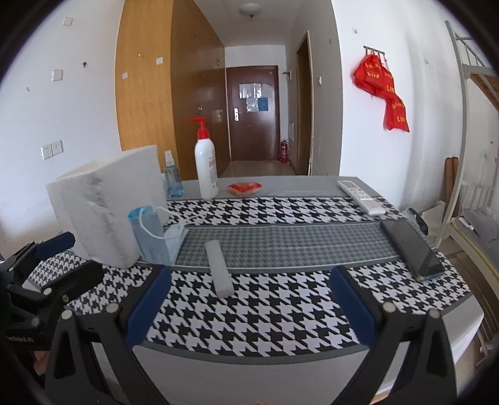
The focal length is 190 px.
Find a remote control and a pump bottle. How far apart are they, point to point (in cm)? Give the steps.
Remote control: at (360, 193), depth: about 41.5 cm
Pump bottle: at (206, 168), depth: about 42.5 cm
Offset in the image plane: about 37.8 cm
Depth offset = 42.5 - 41.5 = 1.0 cm
Straight-line distance = sqrt(offset in the image plane^2 + depth offset^2) = sqrt(37.8^2 + 1.0^2) = 37.8 cm
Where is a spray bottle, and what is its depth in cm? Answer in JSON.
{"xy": [172, 181], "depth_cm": 47.6}
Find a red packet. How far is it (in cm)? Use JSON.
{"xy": [244, 188], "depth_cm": 46.3}
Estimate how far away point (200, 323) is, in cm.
17.8
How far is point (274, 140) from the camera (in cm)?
369.1
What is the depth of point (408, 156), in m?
1.18
